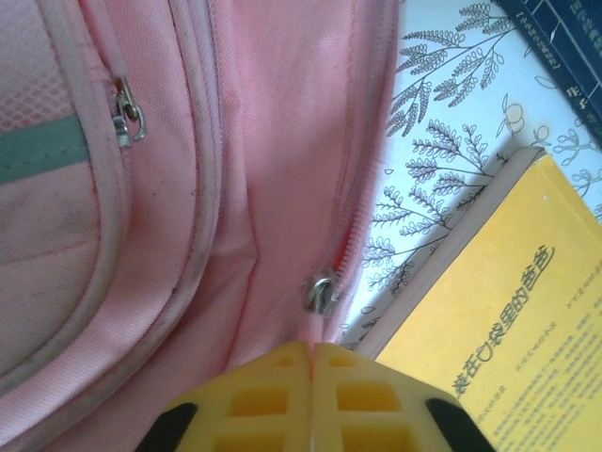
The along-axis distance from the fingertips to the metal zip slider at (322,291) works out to 0.8 centimeters.
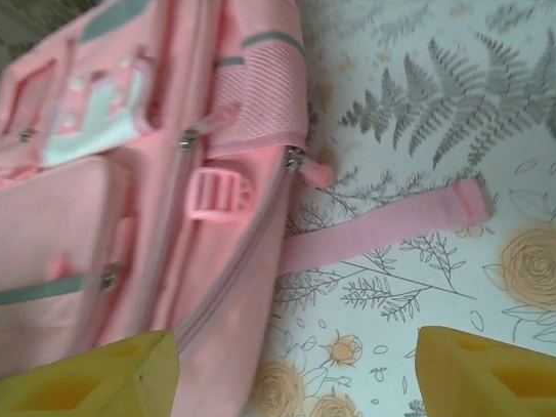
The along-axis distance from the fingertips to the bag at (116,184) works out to 16.4 centimeters.
